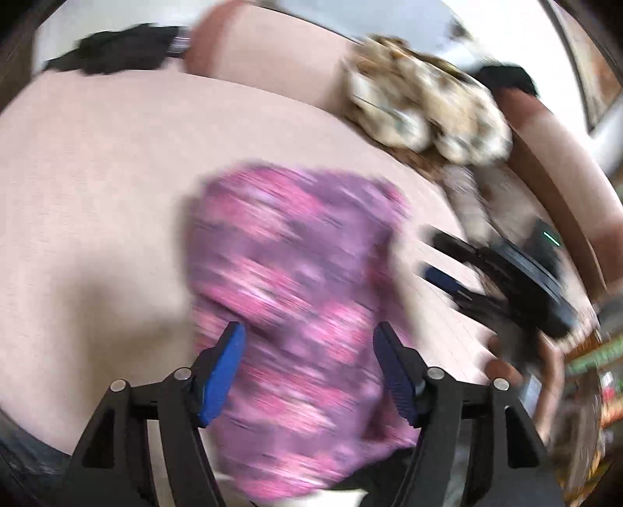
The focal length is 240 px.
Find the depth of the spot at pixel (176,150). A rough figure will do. ~26 centimeters.
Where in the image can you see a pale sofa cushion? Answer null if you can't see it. (117,175)
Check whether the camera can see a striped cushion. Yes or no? No.
